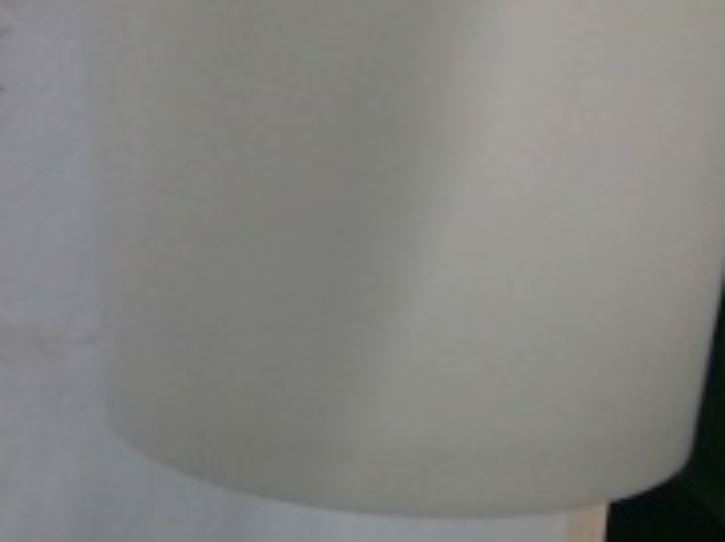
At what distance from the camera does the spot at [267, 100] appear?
I'd say 0.078 m.
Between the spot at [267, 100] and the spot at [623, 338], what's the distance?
About 0.036 m, straight-line.
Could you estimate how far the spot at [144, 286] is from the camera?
That's 0.087 m.
